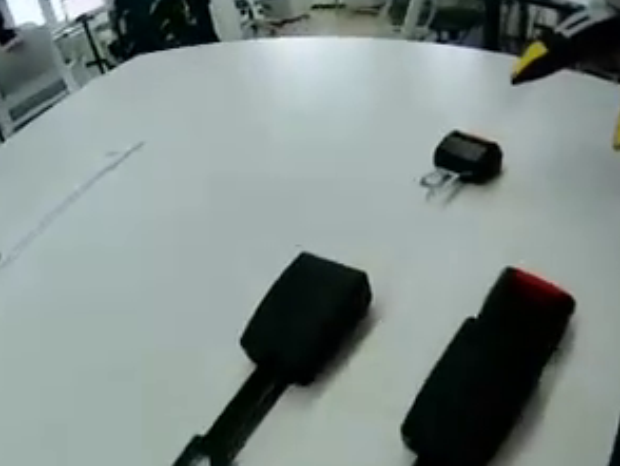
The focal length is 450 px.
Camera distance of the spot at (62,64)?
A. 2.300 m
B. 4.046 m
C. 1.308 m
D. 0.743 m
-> A
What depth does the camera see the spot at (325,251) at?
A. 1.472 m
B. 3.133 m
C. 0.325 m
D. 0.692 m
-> C
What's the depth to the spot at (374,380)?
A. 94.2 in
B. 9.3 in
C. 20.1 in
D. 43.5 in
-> B
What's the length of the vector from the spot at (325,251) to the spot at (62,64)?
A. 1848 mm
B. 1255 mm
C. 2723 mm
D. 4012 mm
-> C
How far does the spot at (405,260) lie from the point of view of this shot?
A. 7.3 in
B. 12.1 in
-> B
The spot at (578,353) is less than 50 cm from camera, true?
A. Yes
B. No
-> A
